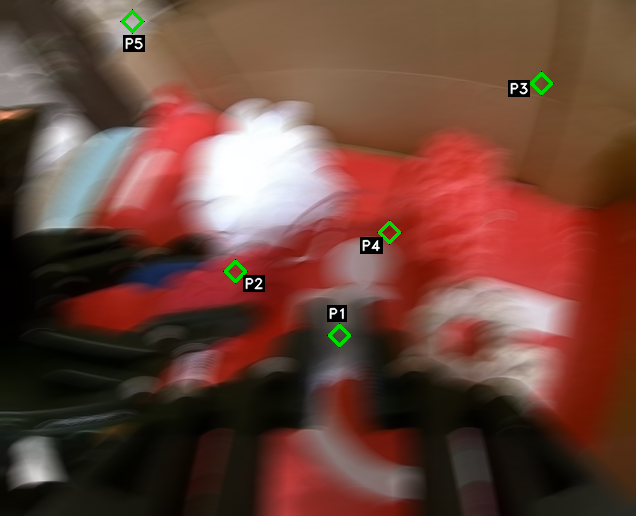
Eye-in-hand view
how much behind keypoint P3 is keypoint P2 6.6 cm
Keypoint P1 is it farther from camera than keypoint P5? no
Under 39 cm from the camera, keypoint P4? yes
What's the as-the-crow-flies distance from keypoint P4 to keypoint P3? 11.7 cm
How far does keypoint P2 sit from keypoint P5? 129.0 cm
